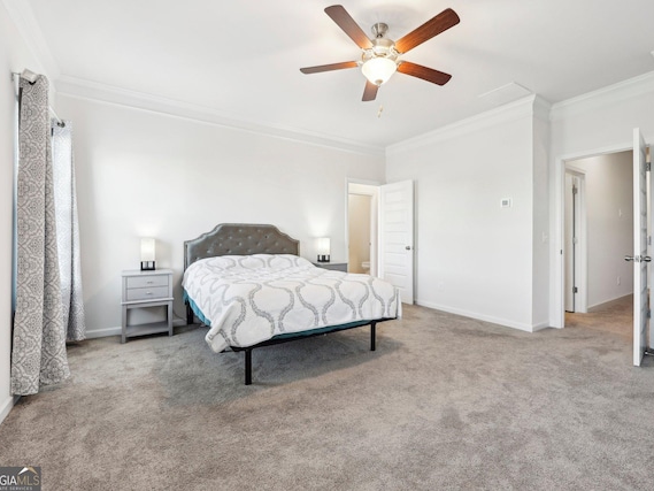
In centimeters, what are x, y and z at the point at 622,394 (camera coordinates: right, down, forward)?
(213, 108, 229)

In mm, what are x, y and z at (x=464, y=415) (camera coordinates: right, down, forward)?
(885, 1087, 2060)

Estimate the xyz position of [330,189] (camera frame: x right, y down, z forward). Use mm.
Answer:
(66, -946, 5473)

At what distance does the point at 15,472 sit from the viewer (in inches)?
62.5

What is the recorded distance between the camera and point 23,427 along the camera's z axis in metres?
1.97

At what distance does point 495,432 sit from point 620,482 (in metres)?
0.55

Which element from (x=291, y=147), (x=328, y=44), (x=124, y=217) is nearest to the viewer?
(x=328, y=44)

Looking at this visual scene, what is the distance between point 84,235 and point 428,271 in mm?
4657

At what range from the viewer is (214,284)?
2991mm

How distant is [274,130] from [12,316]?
3686 mm

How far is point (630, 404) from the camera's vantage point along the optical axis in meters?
2.17

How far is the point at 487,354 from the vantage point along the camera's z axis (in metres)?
3.13

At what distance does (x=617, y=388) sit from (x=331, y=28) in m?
3.53

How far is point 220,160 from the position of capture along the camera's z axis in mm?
4511

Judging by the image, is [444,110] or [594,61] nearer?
[594,61]

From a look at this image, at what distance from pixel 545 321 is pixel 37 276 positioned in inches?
202

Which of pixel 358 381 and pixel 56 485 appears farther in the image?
pixel 358 381

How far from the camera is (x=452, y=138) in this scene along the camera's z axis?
4859mm

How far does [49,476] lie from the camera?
1.57 metres

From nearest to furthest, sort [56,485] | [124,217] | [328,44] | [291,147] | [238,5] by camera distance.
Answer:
[56,485] → [238,5] → [328,44] → [124,217] → [291,147]

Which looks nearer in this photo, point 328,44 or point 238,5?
point 238,5

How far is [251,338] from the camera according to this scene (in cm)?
244

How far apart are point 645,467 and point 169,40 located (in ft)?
13.9
